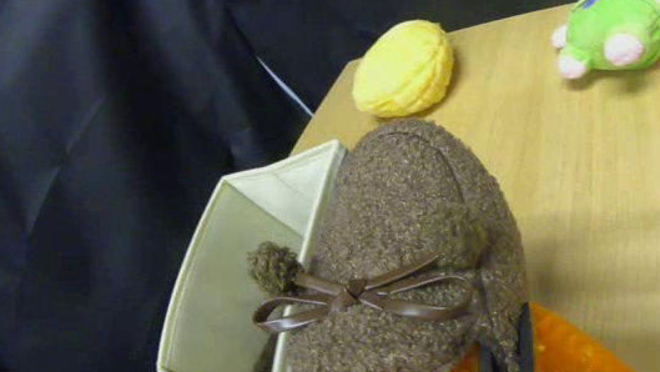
The yellow knitted ball at pixel x=404, y=68 and the open cream storage box at pixel x=222, y=296 are 0.406 m apart.
Seen from the camera, the spot at x=577, y=361 lies at a depth of 0.089 m.
The distance from the camera to the yellow knitted ball at pixel x=404, y=68 is 0.538 m.
Judging by eye, the open cream storage box at pixel x=222, y=296 is 0.425 m from the camera.
From where the picture was taken, the spot at x=291, y=4 is about 0.945 m away.
The depth gap between the spot at x=376, y=303 and the farther spot at x=654, y=28 is 0.158 m.
